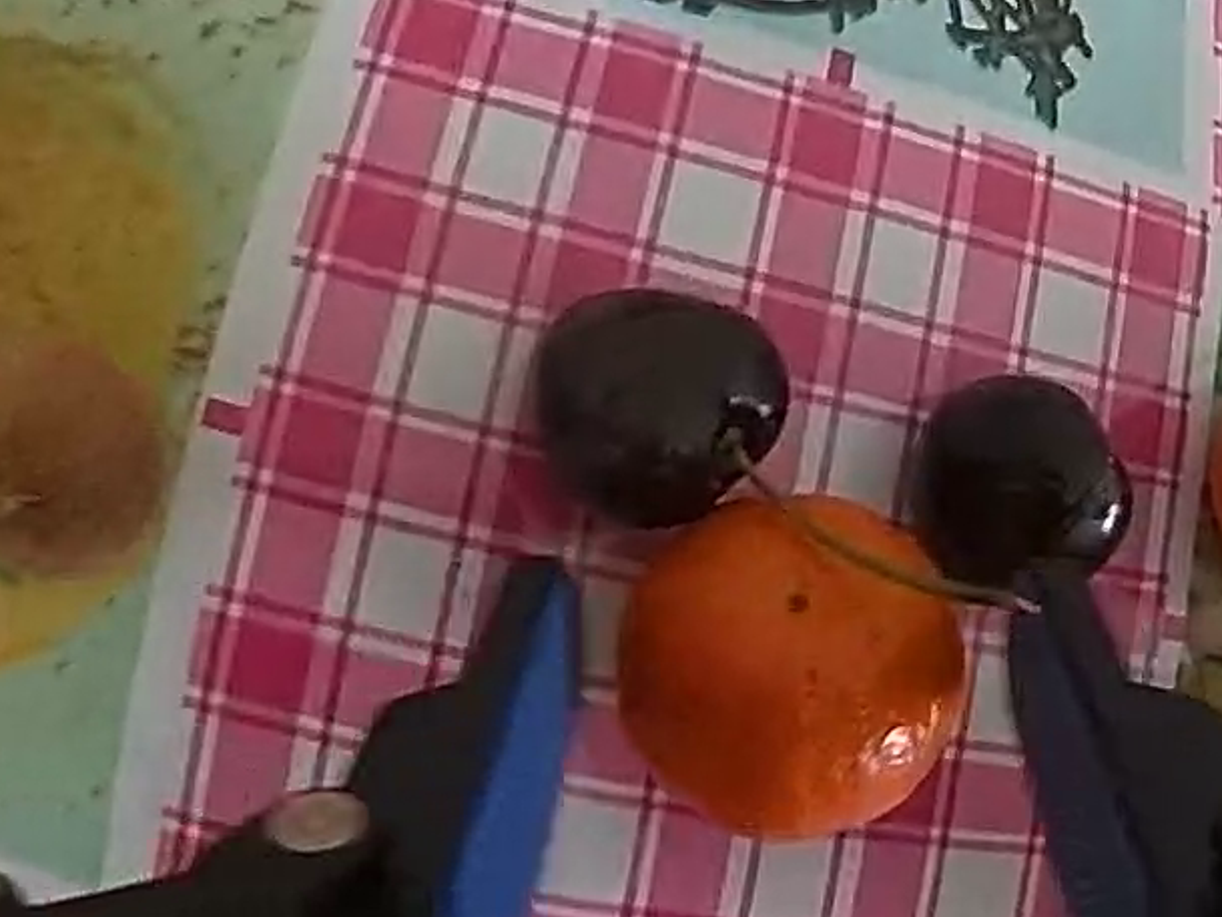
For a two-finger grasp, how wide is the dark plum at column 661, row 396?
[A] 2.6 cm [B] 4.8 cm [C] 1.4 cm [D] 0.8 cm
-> A
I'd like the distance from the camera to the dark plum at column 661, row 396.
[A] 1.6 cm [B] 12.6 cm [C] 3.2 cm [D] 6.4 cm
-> B
